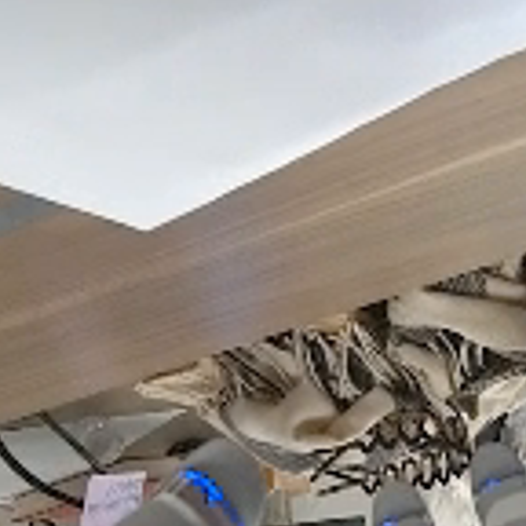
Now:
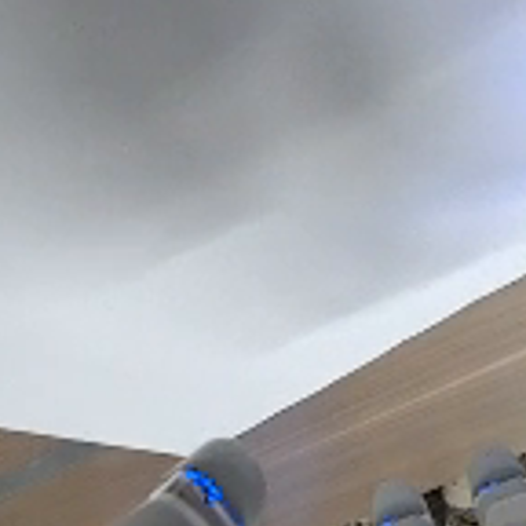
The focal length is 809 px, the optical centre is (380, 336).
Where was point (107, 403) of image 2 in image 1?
[61, 154]
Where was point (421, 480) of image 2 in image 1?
[365, 291]
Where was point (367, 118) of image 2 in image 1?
out of view
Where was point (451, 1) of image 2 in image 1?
out of view
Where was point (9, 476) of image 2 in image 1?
out of view
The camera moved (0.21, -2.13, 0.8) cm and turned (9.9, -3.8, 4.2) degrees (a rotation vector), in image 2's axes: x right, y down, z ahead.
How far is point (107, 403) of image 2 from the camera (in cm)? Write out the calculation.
Match in image 1: (61, 154)
Lens distortion: small, but non-square pixels can throw off triangulation
Depth by eye ≈ 27.0 cm
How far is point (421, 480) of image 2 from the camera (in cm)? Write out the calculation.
Match in image 1: (365, 291)
Lens distortion: small, but non-square pixels can throw off triangulation
Depth by eye ≈ 48.9 cm
